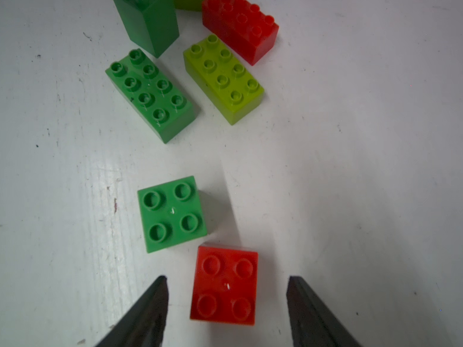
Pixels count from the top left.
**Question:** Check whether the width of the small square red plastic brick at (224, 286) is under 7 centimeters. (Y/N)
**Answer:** Y

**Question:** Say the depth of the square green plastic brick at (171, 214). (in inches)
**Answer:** Somewhere near 4.2 inches.

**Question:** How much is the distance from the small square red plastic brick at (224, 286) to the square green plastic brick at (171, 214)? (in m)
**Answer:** roughly 0.048 meters

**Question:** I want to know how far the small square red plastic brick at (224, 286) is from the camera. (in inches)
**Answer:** 4.4 inches from the camera.

